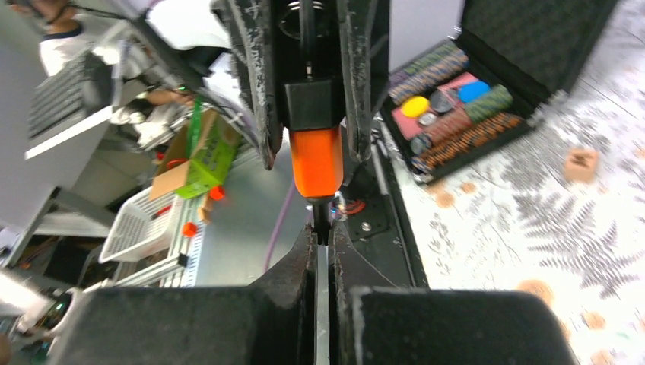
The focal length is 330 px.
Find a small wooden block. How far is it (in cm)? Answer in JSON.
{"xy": [581, 163], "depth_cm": 40.6}
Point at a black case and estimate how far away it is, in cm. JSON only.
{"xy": [527, 39], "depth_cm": 49.9}
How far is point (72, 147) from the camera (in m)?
2.069
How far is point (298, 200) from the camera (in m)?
0.685
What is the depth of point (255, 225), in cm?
71.3
